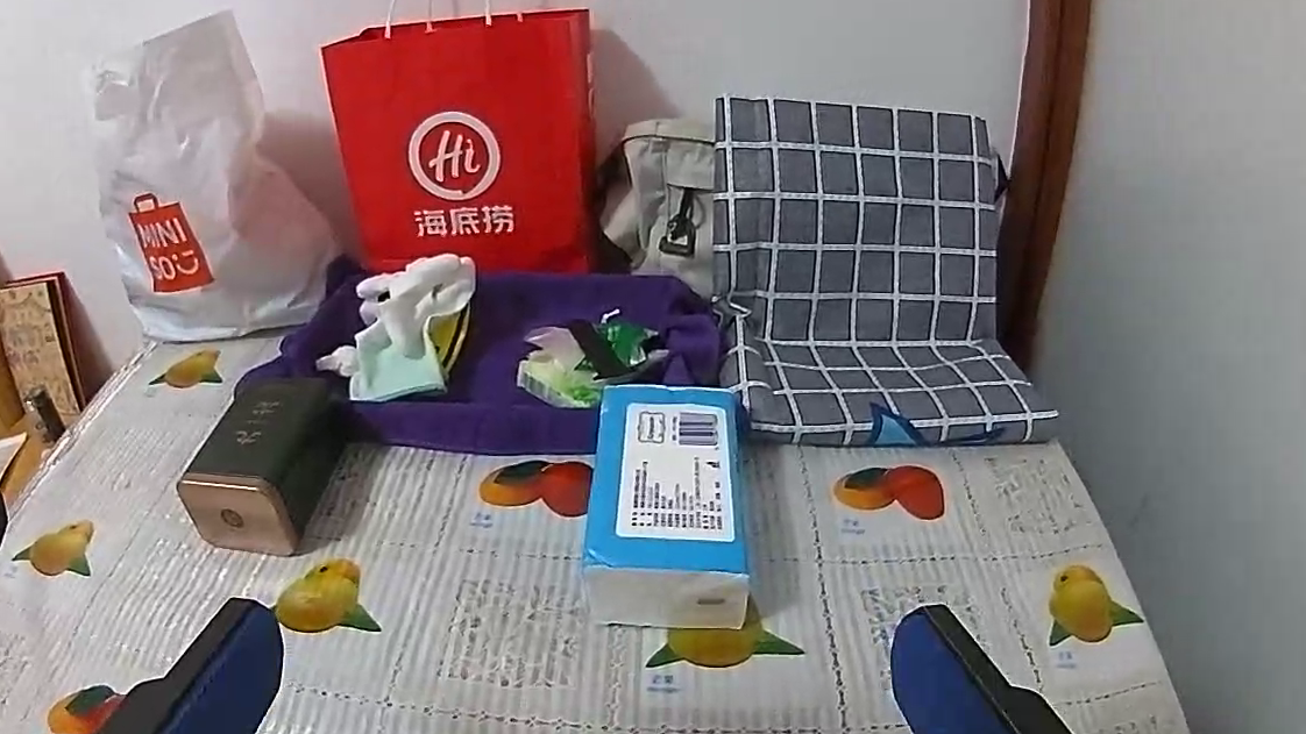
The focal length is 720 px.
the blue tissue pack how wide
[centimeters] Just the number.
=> 8.8
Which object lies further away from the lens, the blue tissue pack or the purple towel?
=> purple towel
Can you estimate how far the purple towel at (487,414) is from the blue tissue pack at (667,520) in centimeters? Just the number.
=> 17.7
